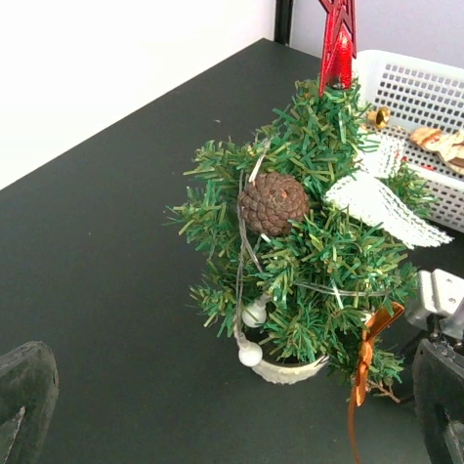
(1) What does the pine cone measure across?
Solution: 36 millimetres
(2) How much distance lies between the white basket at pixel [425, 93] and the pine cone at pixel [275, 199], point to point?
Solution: 538 millimetres
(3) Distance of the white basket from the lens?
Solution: 614 millimetres
